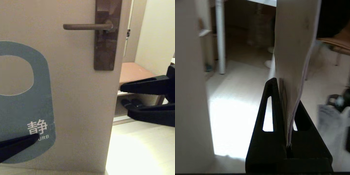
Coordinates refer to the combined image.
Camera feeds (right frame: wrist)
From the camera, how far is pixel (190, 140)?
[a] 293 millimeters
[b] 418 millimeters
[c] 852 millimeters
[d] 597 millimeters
[d]
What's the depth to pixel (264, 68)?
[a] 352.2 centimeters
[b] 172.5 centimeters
[b]
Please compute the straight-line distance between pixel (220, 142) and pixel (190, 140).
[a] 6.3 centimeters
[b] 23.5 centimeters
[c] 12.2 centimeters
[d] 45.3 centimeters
[d]
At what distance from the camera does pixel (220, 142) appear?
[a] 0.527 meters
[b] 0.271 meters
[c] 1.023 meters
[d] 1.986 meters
[c]
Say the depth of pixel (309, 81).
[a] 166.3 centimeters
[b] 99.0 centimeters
[a]
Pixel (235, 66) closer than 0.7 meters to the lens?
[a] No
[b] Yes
[a]
